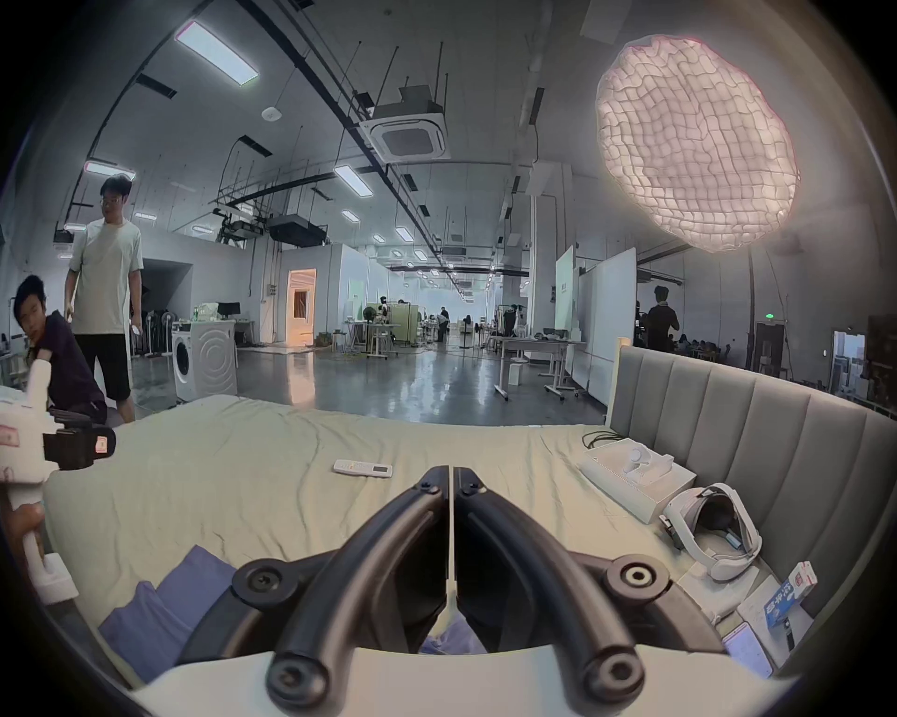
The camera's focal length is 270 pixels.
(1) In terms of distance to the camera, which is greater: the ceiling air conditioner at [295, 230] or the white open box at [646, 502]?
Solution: The ceiling air conditioner
